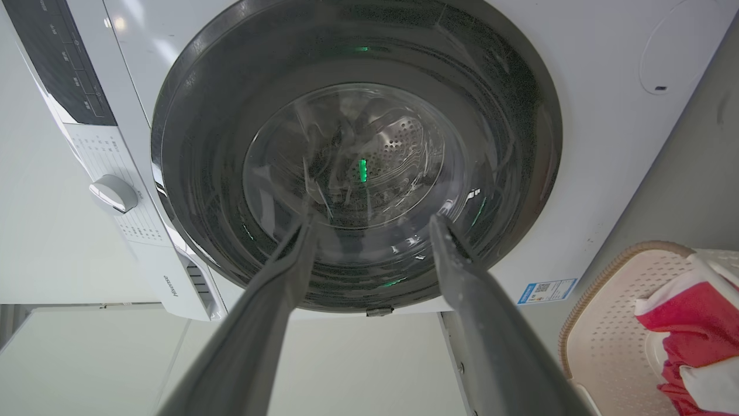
### What's the camera depth reading for the surface at [393, 247]?
492 mm.

### What's the camera depth reading for the surface at [622, 378]?
457 mm.

### What's the camera depth reading for the surface at [264, 112]?
292 mm.

### What's the camera depth reading for the surface at [559, 179]?
421 mm.

### What's the camera depth reading for the surface at [525, 113]?
303 mm.

### What's the camera depth reading for the surface at [476, 87]?
285 mm.

### Compute the depth of the surface at [195, 291] in camera coordinates.
Estimated at 494 mm.

